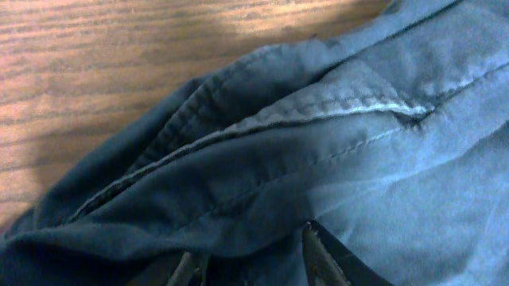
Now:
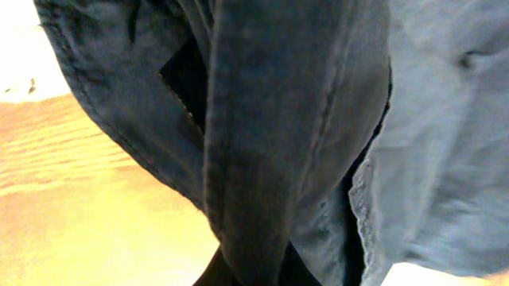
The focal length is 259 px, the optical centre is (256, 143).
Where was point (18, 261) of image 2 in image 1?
out of view
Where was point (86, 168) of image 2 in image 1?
out of view
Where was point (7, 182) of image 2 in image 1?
out of view
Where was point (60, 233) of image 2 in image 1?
out of view
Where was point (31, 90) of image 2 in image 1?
out of view
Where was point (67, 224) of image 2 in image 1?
out of view
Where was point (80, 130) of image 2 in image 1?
out of view
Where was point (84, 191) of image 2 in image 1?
out of view
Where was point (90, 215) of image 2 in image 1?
out of view
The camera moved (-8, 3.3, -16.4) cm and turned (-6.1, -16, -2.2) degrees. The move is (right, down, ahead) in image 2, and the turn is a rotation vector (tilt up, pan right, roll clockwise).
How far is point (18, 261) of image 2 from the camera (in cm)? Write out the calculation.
In image 1: out of view, so can't triangulate
Estimated depth ~ 37.5 cm
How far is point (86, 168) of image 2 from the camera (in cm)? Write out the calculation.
In image 1: out of view, so can't triangulate
Estimated depth ~ 35.0 cm
